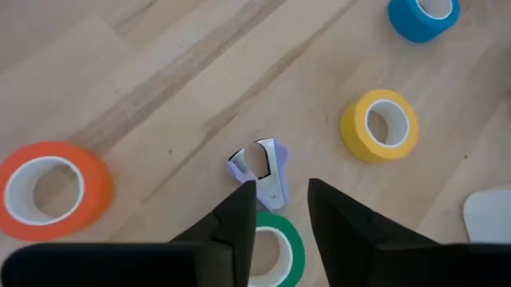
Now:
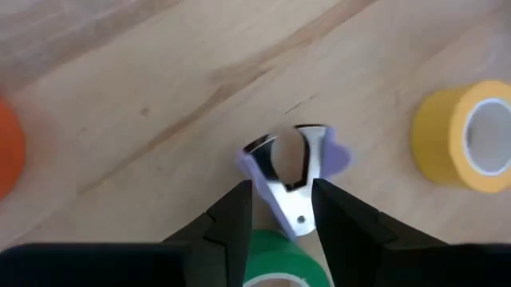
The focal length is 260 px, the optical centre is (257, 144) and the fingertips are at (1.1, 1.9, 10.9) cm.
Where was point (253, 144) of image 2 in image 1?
[232, 156]
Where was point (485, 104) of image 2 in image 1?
[375, 104]
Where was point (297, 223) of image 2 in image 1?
[271, 199]
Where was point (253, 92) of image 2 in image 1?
[230, 128]
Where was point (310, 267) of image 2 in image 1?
[282, 222]
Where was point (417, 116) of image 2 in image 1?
[341, 120]
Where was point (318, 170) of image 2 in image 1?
[276, 164]
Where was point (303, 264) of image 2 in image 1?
[277, 220]
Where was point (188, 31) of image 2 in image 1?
[188, 102]
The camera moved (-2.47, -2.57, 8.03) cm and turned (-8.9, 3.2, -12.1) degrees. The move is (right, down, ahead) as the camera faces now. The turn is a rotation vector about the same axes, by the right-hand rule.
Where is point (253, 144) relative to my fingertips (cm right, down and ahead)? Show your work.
In image 1: (232, 156)
Lens distortion: small
With the camera's turn undone = (232, 156) rotated by (8.9, -3.2, 12.1) degrees = (219, 109)
Parallax in y = 109 − 144 = -35 px
Pixels from centre = 109 − 144 = -35 px
Depth = (focal length × move down − pixels from centre × move ahead) ÷ parallax = (260 × (-2.57) − (-35) × 8.03) ÷ (-35) = (-668.2 − (-281.05)) ÷ (-35) = -387.15 ÷ (-35) = 11.1 cm
Right of the camera = (x − centre x) × depth ÷ focal length = (253 − 257) × 11.1 ÷ 260 = -0.2 cm
Down from the camera = (y − centre y) × depth ÷ focal length = (144 − 144) × 11.1 ÷ 260 = 0.0 cm
Offset = (right, down, depth) − fingertips = (-0.2, 0.0, 11.1) − (1.1, 1.9, 10.9) = (-1.3, -1.9, 0.2) cm
Between the fingers? maybe
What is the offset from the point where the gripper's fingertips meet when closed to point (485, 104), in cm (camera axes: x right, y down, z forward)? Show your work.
In image 1: (375, 104)
Lens distortion: small
With the camera's turn undone = (375, 104) rotated by (8.9, -3.2, 12.1) degrees = (371, 88)
Parallax in x = 371 − 485 = -114 px
Pixels from centre = 371 − 257 = 114 px
Depth = (focal length × move right − pixels from centre × move ahead) ÷ parallax = (260 × (-2.47) − 114 × 8.03) ÷ (-114) = (-642.2 − 915.42) ÷ (-114) = -1557.62 ÷ (-114) = 13.7 cm
Right of the camera ≈ 12.2 cm
Down from the camera ≈ -2.2 cm
Offset = (right, down, depth) − fingertips = (12.2, -2.2, 13.7) − (1.1, 1.9, 10.9) = (11.1, -4.1, 2.8) cm
Between the fingers? no
